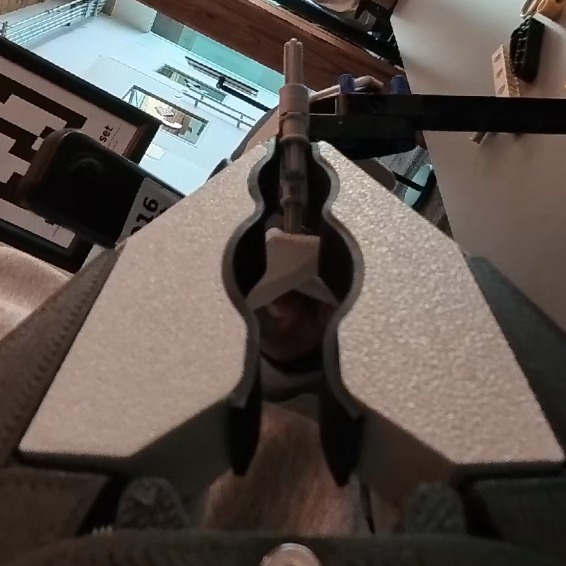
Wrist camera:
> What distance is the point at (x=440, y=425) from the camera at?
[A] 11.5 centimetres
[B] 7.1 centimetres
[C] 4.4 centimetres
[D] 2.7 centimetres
[B] 7.1 centimetres
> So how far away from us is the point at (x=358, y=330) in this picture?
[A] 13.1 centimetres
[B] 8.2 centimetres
[B] 8.2 centimetres
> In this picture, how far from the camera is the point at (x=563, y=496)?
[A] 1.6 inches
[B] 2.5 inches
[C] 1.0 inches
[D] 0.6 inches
[B] 2.5 inches
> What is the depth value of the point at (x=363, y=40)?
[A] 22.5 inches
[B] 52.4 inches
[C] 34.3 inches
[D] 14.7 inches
[C] 34.3 inches
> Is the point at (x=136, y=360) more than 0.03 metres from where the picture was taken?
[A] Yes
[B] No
[A] Yes
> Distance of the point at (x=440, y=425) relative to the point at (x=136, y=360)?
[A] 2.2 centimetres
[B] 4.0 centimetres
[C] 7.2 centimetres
[B] 4.0 centimetres
